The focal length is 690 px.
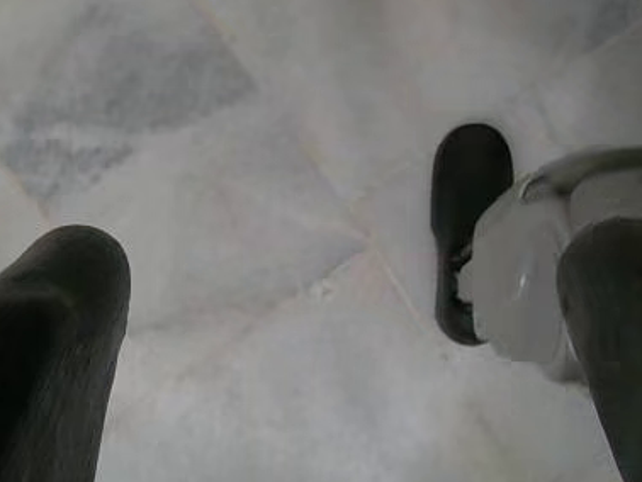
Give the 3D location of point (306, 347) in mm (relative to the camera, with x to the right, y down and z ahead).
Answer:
(-14, 97, 638)

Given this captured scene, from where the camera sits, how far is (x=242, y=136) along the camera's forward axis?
62.0 centimetres

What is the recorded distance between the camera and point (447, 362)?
62.9cm

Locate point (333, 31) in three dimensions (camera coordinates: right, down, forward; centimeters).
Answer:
(1.0, -18.3, 60.4)

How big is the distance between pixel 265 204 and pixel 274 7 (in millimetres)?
174

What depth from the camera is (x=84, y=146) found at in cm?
63.1

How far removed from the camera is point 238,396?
648 mm

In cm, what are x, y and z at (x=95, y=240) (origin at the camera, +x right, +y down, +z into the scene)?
(-3.1, 0.0, 9.5)

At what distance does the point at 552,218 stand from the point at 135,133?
0.44m

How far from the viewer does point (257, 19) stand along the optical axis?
60.7cm

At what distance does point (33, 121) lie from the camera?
0.63 m

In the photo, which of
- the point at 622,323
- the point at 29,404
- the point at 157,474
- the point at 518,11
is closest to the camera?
the point at 29,404

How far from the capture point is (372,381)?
63.6cm

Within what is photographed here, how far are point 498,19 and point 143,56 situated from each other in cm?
31.3

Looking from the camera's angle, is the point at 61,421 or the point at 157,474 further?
the point at 157,474

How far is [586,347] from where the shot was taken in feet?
0.32

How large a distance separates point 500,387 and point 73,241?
0.58 metres

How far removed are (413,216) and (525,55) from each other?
167mm

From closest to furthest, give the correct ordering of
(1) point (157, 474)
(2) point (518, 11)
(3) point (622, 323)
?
(3) point (622, 323) → (2) point (518, 11) → (1) point (157, 474)

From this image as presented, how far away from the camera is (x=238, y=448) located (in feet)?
2.14

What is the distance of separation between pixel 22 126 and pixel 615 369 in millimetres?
642

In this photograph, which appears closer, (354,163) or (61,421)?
(61,421)

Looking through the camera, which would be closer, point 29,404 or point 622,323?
point 29,404
